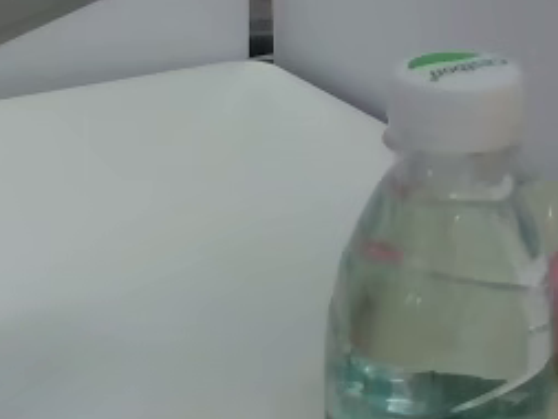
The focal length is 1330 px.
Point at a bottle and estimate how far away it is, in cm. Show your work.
Position in the image: (437, 320)
Opposite edges: (326, 371), (549, 377)
Size in pixels = √((549 − 326)² + (377 − 371)²) = 223 px
Physical size ≈ 5.7 cm
Depth = focal length × physical size ÷ size in pixels = 1330 × 5.7 ÷ 223 = 34.0 cm
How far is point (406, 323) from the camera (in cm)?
34.0
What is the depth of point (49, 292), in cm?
63.2
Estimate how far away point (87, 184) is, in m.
0.754
